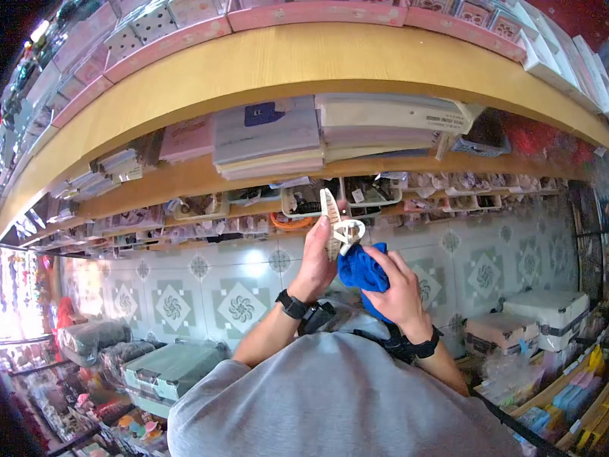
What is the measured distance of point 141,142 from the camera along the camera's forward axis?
413 millimetres

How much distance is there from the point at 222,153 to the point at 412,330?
1.539 ft

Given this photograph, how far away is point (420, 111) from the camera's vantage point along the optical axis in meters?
0.28

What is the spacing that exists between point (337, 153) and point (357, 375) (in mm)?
384

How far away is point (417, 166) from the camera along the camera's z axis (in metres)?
0.47

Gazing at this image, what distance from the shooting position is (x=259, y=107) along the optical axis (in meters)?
0.40

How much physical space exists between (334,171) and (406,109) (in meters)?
0.22

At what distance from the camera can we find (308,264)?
377 millimetres

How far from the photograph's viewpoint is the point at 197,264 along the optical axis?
4.743 feet

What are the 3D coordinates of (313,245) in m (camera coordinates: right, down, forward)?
(0.014, 0.027, 0.367)

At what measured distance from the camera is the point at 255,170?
0.46 metres

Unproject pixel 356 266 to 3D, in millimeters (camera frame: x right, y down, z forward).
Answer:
(81, 60, 358)

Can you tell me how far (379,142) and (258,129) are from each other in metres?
0.23

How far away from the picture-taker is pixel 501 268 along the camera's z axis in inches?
47.92

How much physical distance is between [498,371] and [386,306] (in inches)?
41.84

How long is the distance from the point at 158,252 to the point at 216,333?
0.68m

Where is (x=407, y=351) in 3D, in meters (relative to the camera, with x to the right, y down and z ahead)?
(0.181, 0.221, 0.350)

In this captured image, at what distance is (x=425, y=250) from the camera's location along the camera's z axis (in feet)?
4.61
